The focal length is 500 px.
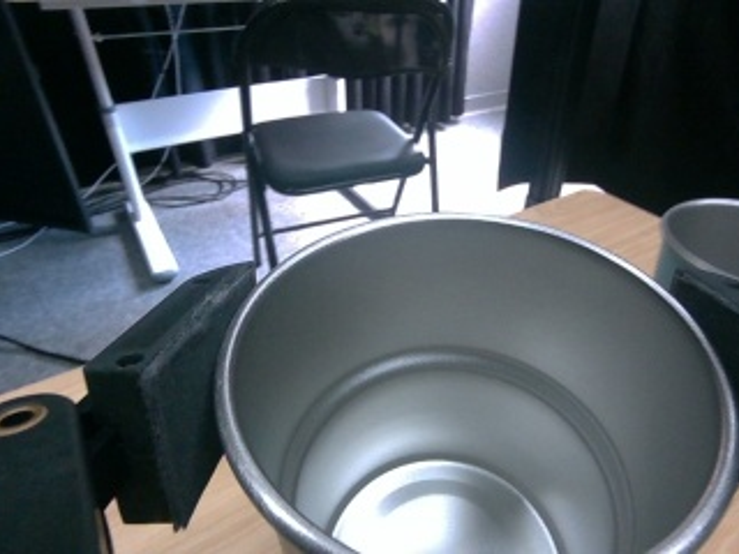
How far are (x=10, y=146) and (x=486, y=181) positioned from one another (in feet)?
5.133

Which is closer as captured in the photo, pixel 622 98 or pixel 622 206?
pixel 622 206

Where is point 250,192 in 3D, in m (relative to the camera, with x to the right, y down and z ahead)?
(-0.286, -0.206, 1.253)

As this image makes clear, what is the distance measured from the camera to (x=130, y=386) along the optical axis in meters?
0.066

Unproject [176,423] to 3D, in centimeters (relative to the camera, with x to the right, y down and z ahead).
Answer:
(-2.7, 2.0, 7.2)

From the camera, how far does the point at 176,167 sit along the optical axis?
2.030 metres

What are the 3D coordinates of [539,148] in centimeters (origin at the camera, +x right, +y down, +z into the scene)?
(53.1, -40.0, 152.2)

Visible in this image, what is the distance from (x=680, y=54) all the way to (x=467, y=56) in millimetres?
1333

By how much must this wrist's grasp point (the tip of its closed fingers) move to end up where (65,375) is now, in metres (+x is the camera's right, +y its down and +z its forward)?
(-0.242, 0.065, 0.275)

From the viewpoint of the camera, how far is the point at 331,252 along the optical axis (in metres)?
0.094

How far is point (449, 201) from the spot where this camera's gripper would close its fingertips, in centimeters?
183.3

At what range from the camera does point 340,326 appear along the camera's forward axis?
99mm

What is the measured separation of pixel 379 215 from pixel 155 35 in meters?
0.955

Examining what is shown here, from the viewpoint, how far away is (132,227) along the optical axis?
70.31 inches

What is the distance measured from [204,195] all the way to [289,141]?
0.877 m

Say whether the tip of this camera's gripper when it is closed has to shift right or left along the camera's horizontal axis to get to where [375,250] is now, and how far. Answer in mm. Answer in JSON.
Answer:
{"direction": "left", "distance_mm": 18}

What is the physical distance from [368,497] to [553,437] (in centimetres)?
4.2

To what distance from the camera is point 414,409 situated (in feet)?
0.371

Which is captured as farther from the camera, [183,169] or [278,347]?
[183,169]

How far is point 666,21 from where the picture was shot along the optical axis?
128.4cm

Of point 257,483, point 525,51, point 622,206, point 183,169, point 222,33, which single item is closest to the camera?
point 257,483

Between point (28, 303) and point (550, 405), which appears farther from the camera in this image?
point (28, 303)

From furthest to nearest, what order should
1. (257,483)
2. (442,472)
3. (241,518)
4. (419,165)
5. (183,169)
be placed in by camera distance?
(183,169)
(419,165)
(241,518)
(442,472)
(257,483)

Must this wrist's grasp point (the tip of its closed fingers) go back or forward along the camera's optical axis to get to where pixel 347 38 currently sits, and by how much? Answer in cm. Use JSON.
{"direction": "forward", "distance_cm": 84.1}

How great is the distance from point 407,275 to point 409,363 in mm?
21

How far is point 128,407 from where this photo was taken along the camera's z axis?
0.067m

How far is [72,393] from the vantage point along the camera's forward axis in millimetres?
372
